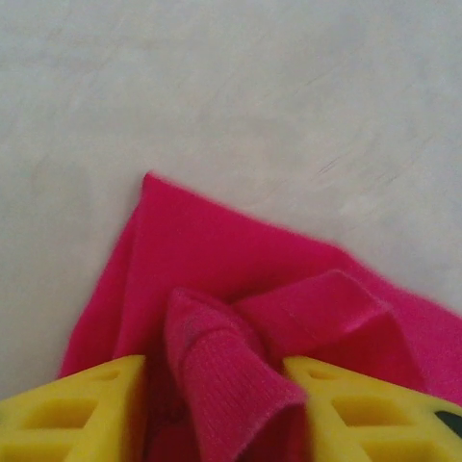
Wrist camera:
For the jaws to reach the red cloth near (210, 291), they need to travel 1 mm left, 15 mm up and 14 mm forward.
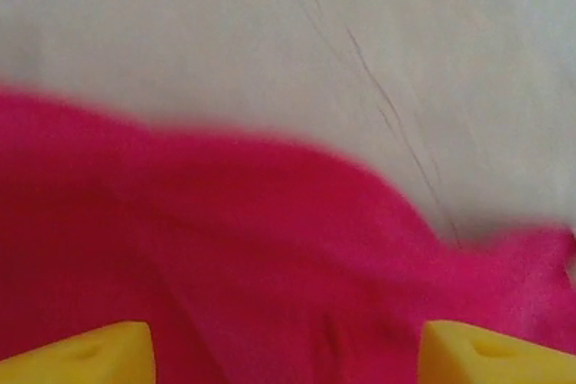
For the jaws to reach the red cloth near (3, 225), they need to travel 49 mm left, 15 mm up and 14 mm forward.
